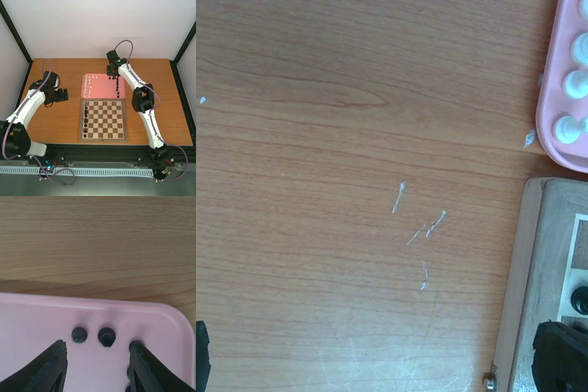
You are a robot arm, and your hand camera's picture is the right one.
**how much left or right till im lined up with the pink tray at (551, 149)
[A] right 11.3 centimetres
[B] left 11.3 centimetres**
[A]

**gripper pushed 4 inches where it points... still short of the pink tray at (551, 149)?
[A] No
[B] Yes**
[B]

